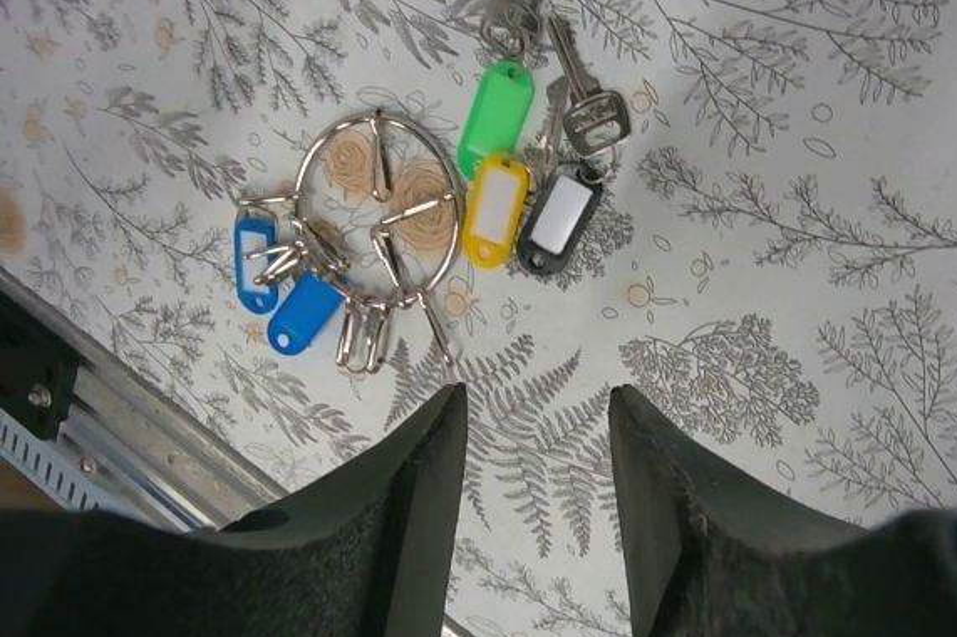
Q: Does the end effector have to travel left to line up with the green tag?
A: Yes.
Q: How far off are the gripper fingertips from the yellow-tagged key? Tell me briefly.
A: Approximately 13.2 cm.
Q: How far forward must the end effector still travel before its fingertips draw level with the green tag? Answer in a sentence.
A: That'd be 14.4 cm.
